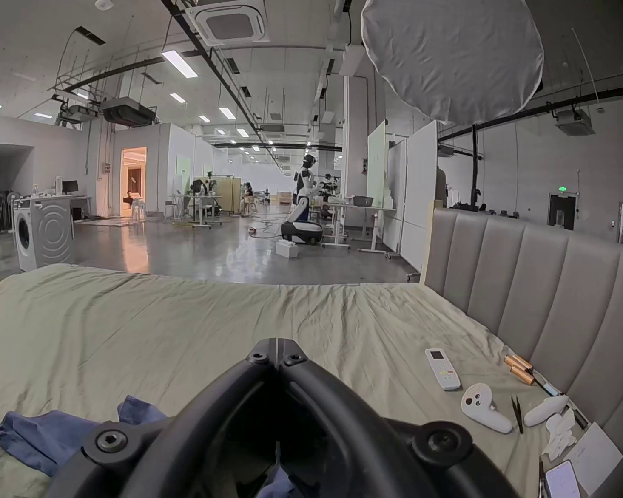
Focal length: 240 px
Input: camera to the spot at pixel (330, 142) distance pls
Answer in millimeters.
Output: Approximately 6862 mm.
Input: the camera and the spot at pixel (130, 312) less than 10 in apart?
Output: No.
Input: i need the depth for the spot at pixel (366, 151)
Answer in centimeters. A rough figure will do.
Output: Looks like 552 cm.
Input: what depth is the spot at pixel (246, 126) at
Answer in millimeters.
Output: Close to 6853 mm.
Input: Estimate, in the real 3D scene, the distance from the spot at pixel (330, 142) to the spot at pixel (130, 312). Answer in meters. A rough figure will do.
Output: About 7.25 m apart.
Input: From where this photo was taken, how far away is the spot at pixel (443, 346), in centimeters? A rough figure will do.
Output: Looks like 56 cm.
